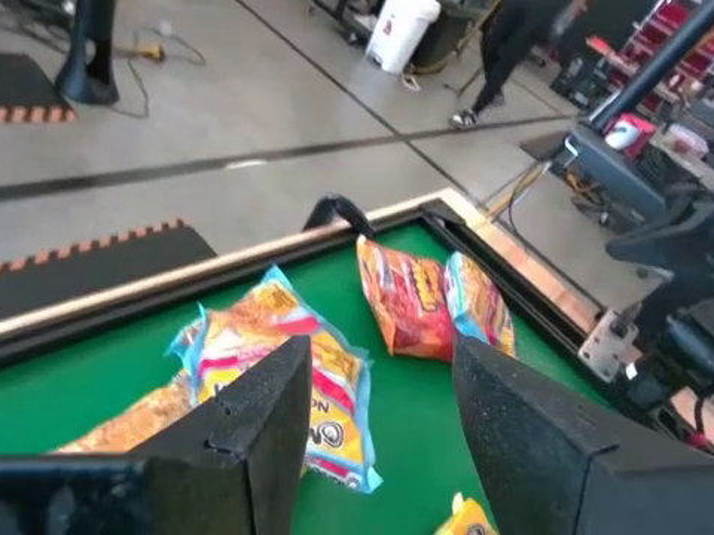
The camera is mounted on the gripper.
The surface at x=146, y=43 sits 8.7 ft from the camera.
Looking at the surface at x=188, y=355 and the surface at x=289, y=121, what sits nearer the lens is the surface at x=188, y=355.
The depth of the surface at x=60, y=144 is 5.9 ft.
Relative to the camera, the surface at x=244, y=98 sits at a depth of 8.9 ft.
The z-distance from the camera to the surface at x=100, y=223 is 5.3 ft.
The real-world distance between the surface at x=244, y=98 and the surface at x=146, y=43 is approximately 2.1 ft.
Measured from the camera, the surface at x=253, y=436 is 0.2 ft away.
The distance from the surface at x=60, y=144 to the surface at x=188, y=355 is 6.0 ft.
